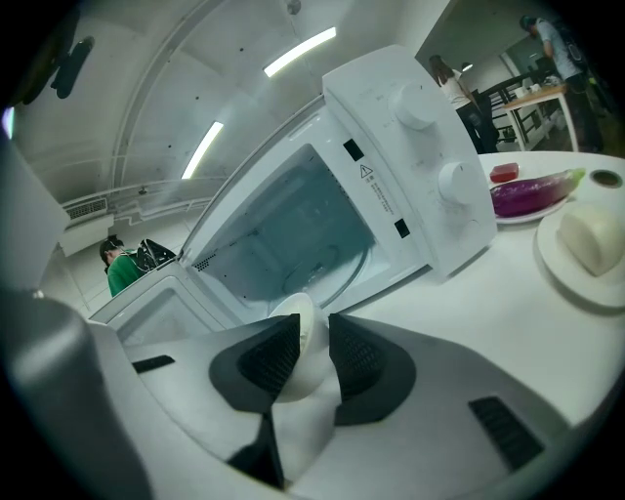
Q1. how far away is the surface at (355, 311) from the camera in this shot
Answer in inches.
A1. 8.4 inches

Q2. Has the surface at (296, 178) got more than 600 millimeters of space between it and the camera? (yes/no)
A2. no

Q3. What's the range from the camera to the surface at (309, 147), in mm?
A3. 145 millimeters

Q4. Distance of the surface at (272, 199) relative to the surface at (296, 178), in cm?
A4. 8.3 centimeters

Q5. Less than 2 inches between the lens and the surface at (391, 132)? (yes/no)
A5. no

